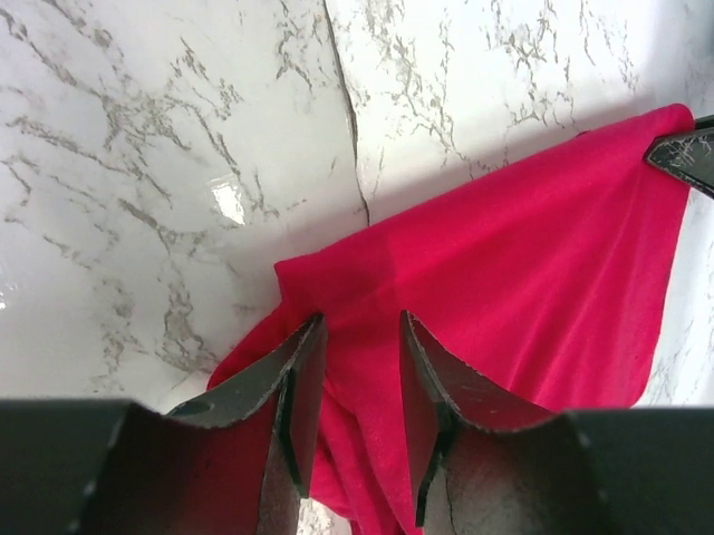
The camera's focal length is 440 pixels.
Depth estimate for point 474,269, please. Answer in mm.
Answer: approximately 181 mm
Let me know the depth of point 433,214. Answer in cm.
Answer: approximately 16.3 cm
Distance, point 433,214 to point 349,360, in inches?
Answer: approximately 2.4 in
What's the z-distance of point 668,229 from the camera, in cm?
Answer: approximately 25.4 cm
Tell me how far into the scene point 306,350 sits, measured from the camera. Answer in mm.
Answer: approximately 111 mm
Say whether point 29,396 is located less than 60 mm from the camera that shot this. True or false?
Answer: false
